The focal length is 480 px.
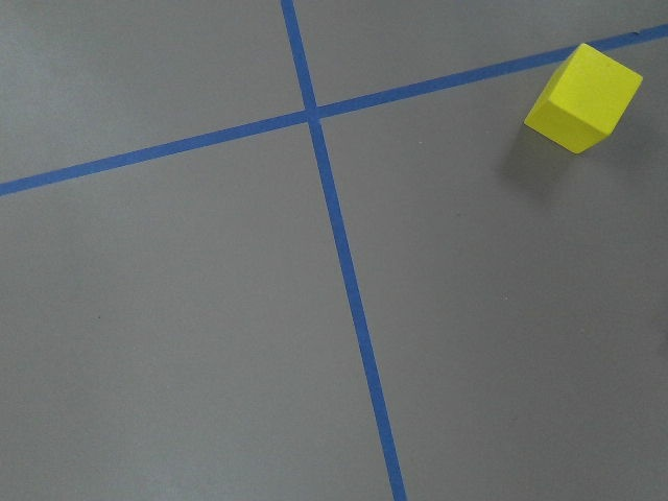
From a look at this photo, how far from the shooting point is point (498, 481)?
1.266ft

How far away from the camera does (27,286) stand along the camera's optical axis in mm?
410

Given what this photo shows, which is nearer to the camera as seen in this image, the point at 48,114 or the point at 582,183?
the point at 582,183

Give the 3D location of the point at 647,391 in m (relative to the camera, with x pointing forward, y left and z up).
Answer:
(0.382, -0.248, -0.110)

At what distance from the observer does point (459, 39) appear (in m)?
0.398

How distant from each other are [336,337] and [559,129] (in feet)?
0.778

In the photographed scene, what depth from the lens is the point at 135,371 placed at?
0.403 m

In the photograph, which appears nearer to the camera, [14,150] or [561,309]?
[561,309]

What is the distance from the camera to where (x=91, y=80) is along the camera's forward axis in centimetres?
41.3

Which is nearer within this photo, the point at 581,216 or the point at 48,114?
the point at 581,216

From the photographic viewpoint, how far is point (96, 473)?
402mm

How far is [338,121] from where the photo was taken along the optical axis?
402mm

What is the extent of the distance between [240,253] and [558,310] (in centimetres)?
26.2

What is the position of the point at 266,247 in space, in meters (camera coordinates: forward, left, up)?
(0.401, 0.056, 0.004)

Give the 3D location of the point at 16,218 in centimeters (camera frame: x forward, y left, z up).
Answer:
(41.3, 27.1, 2.9)

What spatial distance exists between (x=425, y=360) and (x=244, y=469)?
0.172m

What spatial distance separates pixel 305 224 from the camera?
40.0 centimetres

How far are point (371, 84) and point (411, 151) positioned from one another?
6.6cm

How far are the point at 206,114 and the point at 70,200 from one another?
0.449 ft

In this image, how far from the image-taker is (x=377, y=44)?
402mm

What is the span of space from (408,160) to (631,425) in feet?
0.904
